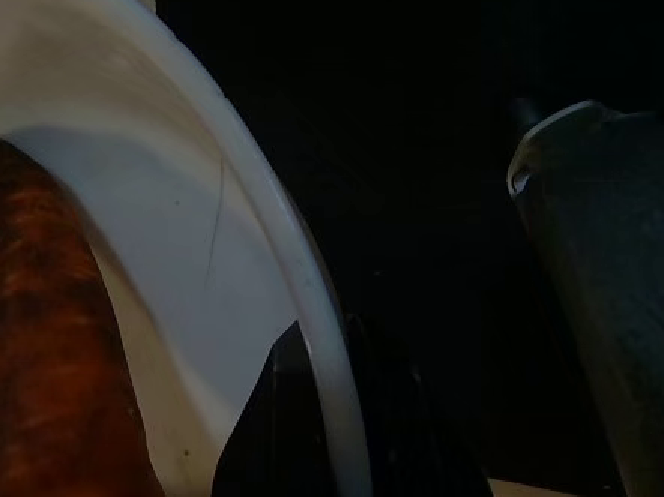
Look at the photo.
Between the point at (102, 185) and the point at (2, 391), the lens is nearest to the point at (2, 391).
From where the picture was taken, the point at (30, 48) is about 114 mm away.
From the viewpoint of this photo, the point at (217, 337) is 126 mm away.
Checking the point at (329, 425) against the point at (116, 269), the one with less depth is the point at (329, 425).
Measured from the camera, the point at (322, 407) is 75 mm away.
